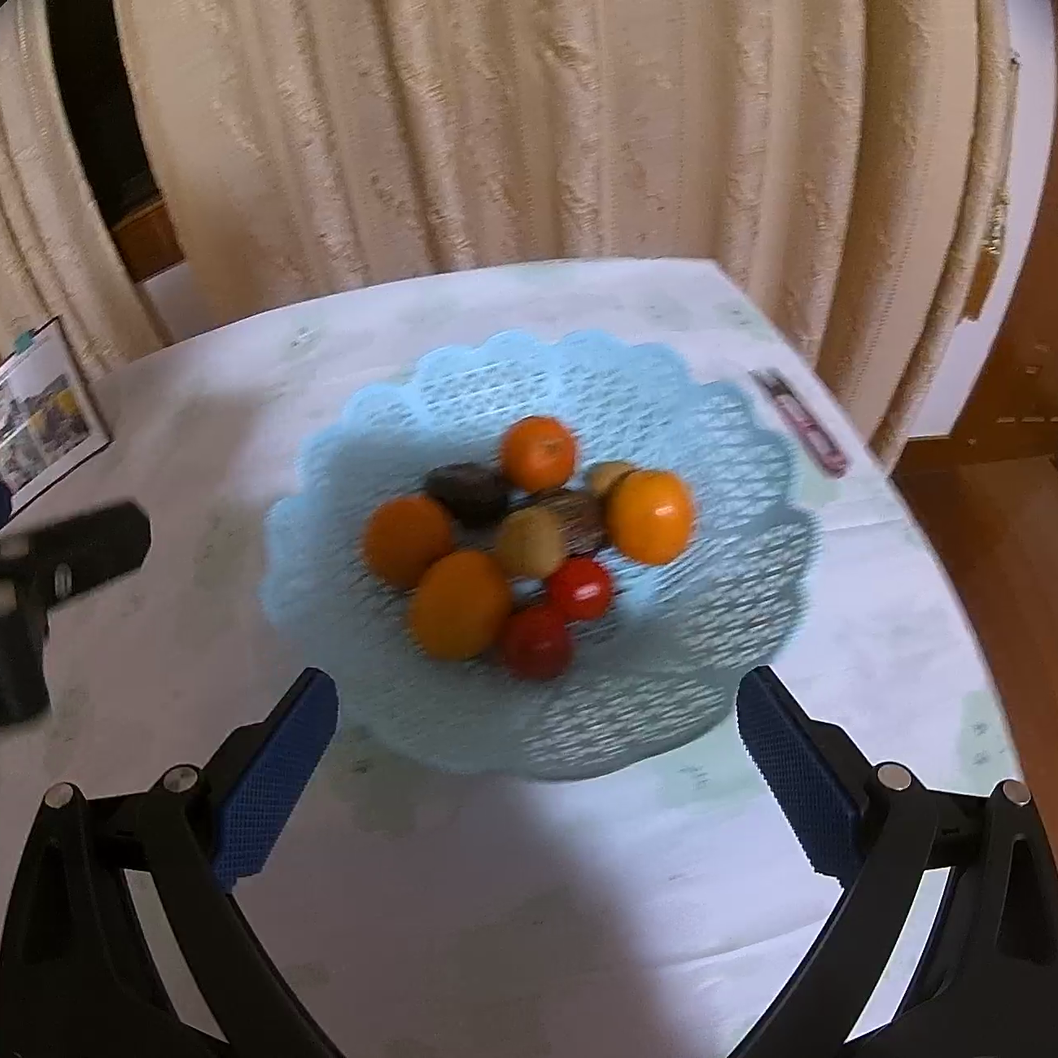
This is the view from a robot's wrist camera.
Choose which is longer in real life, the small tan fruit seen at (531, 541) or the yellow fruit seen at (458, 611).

The yellow fruit

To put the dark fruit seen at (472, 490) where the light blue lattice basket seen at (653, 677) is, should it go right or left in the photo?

Right

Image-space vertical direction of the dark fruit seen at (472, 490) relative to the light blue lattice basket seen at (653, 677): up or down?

Up

